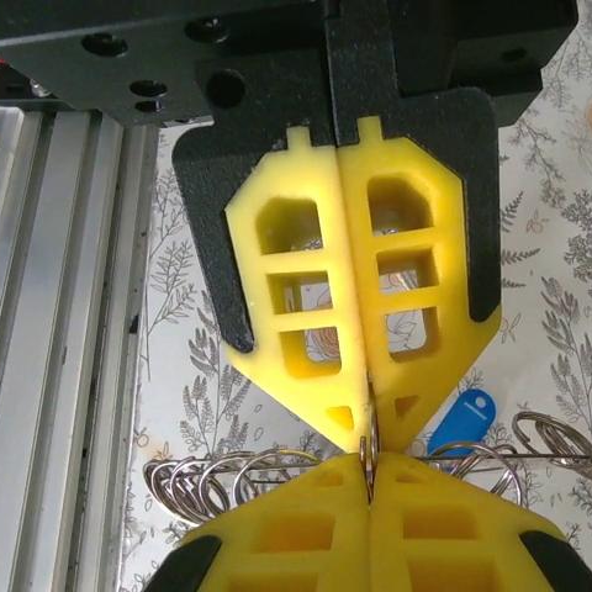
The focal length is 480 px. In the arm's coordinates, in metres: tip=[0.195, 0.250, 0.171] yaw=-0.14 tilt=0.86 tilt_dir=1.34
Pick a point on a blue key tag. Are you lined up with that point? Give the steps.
Blue key tag: at (464, 416)
Where the gripper would land if lowered straight down: (333, 496)
Gap right in the picture: about 0.066 m
Gap up in the picture: about 0.038 m
Picture right, in the arm's axes = (cos(yaw), sin(yaw)) = (cos(-0.14), sin(-0.14)) = (0.990, -0.140)
Picture up, in the arm's axes = (-sin(yaw), cos(yaw)) = (0.140, 0.990)
Move = gap right * picture right + gap up * picture up = 0.066 * (0.990, -0.140) + 0.038 * (0.140, 0.990) = (0.071, 0.028) m
Goal = tip + move = (0.195, 0.250) + (0.071, 0.028) = (0.266, 0.278) m
Distance to move = sqrt(0.071^2 + 0.028^2) = 0.076 m
Lined up (within 0.02 m)? 0.076 >= 0.02, so no
